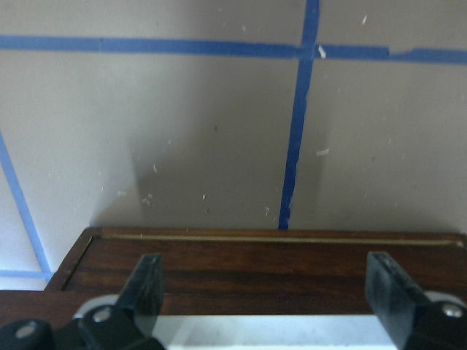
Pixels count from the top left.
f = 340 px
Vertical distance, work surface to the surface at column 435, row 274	4.5 centimetres.
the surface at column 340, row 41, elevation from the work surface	0.0 centimetres.
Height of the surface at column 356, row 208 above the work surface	0.0 centimetres.
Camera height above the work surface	24.2 centimetres.
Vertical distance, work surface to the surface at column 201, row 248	2.5 centimetres.
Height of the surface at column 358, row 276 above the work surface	4.9 centimetres.
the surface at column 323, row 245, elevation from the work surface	1.6 centimetres.
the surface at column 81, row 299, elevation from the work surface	11.1 centimetres.
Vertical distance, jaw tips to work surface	12.5 centimetres.
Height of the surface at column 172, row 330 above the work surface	11.8 centimetres.
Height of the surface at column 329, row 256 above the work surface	2.8 centimetres.
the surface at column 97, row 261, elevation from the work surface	4.3 centimetres.
